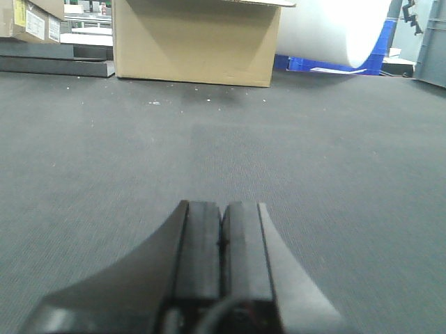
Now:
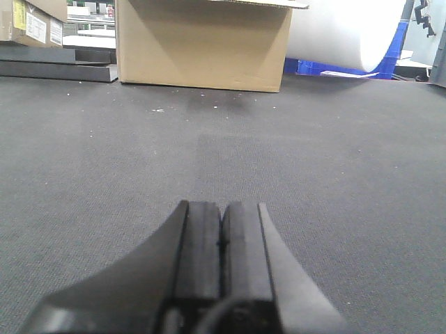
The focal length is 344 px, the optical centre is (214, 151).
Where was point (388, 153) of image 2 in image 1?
[368, 140]
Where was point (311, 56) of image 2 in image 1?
[300, 52]
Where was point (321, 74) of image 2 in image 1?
[311, 70]
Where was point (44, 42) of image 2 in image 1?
[42, 38]
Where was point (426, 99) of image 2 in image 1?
[409, 94]
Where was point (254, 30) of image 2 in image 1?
[245, 28]
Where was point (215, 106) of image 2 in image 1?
[208, 99]
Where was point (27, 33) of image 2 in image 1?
[27, 30]
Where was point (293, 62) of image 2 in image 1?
[284, 59]
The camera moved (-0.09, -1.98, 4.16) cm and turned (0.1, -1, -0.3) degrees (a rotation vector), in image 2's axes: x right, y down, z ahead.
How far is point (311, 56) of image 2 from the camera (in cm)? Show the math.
In image 1: (300, 52)
Lens distortion: small
With the camera's turn undone = (300, 52) rotated by (-0.1, 1, 0.3) degrees = (307, 53)
Disparity in x = 307 − 311 = -4 px, too small to triangulate
Depth ≈ 116.5 cm
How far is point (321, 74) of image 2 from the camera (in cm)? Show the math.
In image 1: (311, 70)
Lens distortion: small
With the camera's turn undone = (311, 70) rotated by (-0.1, 1, 0.3) degrees = (318, 71)
Disparity in x = 318 − 321 = -3 px, too small to triangulate
Depth ≈ 138.0 cm
